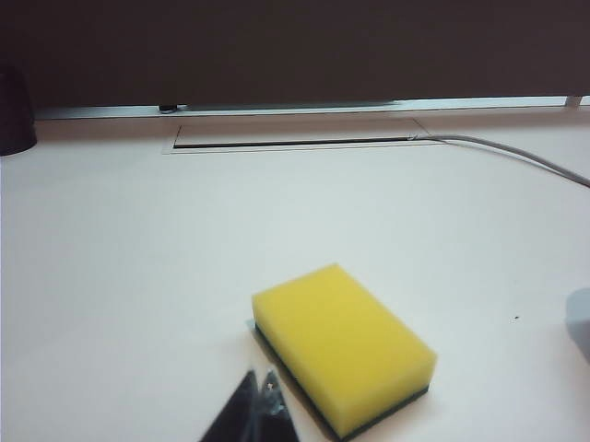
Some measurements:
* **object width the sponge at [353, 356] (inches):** 2.9
